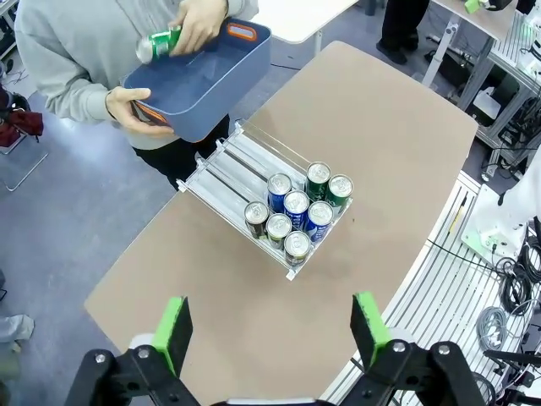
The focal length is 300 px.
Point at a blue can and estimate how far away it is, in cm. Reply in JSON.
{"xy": [319, 211], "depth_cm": 59.7}
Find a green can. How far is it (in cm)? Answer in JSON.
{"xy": [158, 44], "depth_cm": 49.9}
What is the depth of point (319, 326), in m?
0.647
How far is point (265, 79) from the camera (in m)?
2.126
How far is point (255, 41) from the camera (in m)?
0.604
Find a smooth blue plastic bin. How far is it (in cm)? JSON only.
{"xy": [196, 88], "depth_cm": 63.9}
